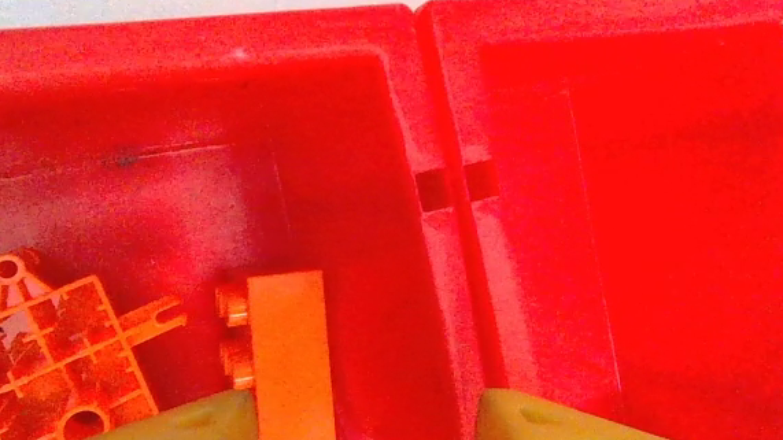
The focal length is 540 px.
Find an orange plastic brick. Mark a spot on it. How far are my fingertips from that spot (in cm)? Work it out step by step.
Where the fingertips would meet: pixel (366, 417), depth ≈ 9.4 cm
Orange plastic brick: pixel (272, 313), depth ≈ 13.1 cm
Forward = object depth - fingertip depth = 13.1 - 9.4 = 3.7 cm
Right of the fingertips ≈ -2.2 cm
Down from the fingertips ≈ -1.2 cm
Distance = √(forward² + right² + down²) = √(3.7² + (-2.2)² + (-1.2)²) = 4.5 cm
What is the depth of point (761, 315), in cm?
16.4
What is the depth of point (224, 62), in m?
0.086
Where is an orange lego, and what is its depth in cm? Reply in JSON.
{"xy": [50, 372], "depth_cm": 12.2}
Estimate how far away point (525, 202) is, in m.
0.201
